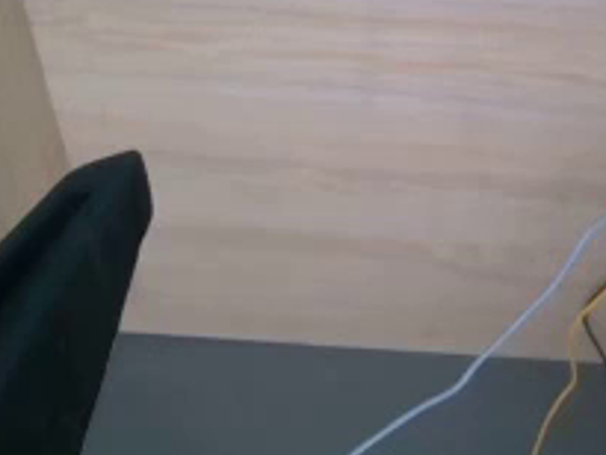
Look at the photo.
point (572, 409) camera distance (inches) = 47.8
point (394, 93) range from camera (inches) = 39.3
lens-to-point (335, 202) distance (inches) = 44.1
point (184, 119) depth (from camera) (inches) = 42.1
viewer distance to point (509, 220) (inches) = 43.3
